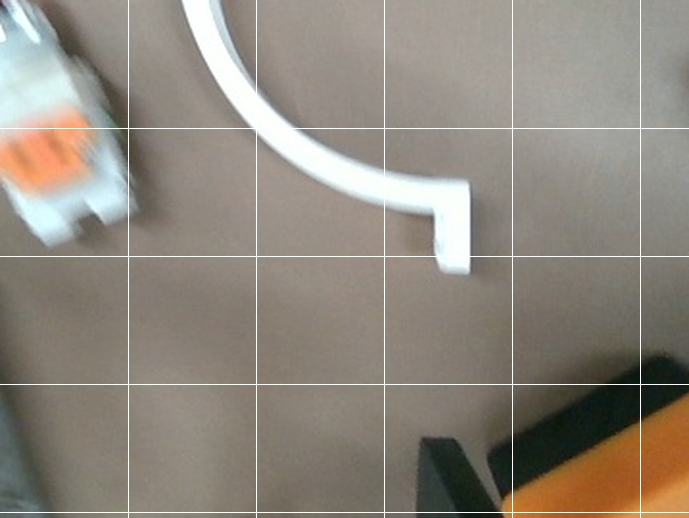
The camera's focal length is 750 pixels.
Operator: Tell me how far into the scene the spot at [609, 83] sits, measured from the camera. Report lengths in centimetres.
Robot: 24.1
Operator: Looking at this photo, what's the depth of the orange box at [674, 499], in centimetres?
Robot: 21.0
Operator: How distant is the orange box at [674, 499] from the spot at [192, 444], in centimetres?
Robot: 14.9
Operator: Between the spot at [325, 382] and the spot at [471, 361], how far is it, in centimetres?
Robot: 4.9
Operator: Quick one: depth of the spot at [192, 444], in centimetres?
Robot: 26.5
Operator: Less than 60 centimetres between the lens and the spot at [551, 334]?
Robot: Yes
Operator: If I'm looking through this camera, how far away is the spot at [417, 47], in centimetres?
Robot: 23.8
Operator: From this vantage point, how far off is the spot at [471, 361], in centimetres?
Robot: 25.9
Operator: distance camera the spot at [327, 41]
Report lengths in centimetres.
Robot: 23.7
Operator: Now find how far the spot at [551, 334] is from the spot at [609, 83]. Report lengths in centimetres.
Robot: 8.3
